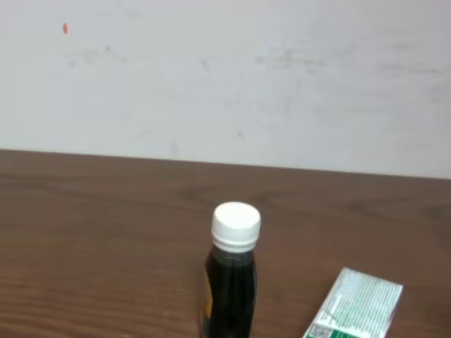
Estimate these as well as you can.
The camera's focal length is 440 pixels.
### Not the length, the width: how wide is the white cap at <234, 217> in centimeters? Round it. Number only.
3

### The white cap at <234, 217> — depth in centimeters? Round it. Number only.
27

